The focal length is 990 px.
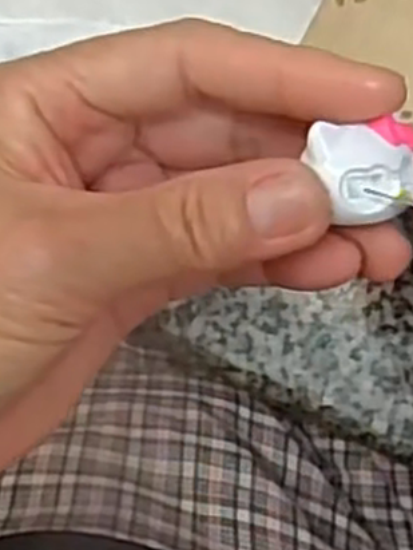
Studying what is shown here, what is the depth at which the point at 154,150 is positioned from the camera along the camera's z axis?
0.736 feet

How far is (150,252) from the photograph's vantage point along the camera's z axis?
0.628ft

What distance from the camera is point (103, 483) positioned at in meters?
0.390

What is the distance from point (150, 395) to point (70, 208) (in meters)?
0.251

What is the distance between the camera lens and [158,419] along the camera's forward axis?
0.418 meters

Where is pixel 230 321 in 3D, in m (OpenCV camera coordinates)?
(0.007, 0.013, 0.284)

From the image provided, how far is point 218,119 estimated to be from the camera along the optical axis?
0.221 m

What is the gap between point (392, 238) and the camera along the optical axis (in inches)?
8.06

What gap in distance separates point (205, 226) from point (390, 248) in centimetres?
4.0

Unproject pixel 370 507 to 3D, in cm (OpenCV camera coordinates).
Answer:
(6.4, 9.0, 40.3)

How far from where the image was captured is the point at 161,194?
0.195 m

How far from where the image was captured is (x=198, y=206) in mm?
194

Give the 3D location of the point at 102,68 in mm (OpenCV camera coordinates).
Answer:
(-22, -43, 200)

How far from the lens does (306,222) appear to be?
7.63 inches
